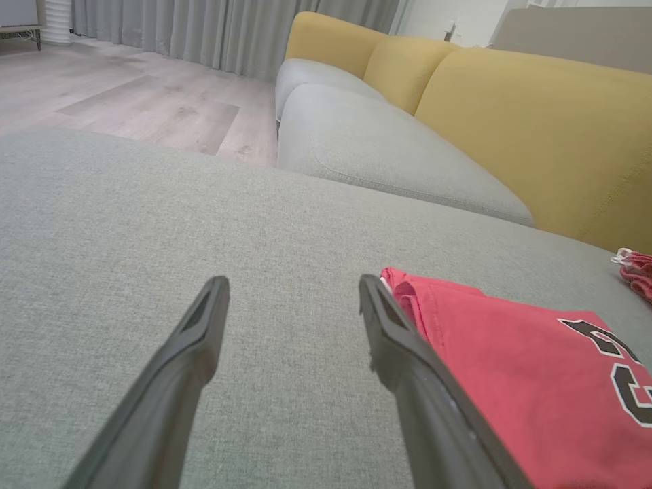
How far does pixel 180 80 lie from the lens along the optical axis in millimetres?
2457

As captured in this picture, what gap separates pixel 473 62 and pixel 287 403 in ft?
4.83

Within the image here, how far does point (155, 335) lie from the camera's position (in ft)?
0.61

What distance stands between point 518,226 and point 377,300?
0.55 metres

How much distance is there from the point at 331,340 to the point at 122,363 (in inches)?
5.05

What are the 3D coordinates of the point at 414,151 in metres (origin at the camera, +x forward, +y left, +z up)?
(0.819, -0.208, 0.221)

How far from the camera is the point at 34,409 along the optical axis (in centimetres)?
13.9

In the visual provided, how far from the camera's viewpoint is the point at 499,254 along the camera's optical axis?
0.41 meters

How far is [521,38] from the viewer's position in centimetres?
149.6

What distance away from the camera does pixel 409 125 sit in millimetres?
1129

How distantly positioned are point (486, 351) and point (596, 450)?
0.08 metres

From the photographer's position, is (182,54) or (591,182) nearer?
(591,182)

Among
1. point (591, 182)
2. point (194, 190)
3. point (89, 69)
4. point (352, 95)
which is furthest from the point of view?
point (89, 69)

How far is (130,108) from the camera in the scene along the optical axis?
5.330ft

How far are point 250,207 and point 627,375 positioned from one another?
0.33 m

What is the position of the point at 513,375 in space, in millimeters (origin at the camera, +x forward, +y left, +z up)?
(214, -117, -83)

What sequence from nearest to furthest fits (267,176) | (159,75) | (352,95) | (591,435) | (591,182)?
(591,435), (267,176), (591,182), (352,95), (159,75)

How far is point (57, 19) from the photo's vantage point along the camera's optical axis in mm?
2336

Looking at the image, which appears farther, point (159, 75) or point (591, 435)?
point (159, 75)

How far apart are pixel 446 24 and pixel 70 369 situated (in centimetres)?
268.2

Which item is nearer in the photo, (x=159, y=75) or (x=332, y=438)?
(x=332, y=438)

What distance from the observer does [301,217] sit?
343 millimetres

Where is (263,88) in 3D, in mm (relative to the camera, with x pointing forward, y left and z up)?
(2989, 569, 1407)
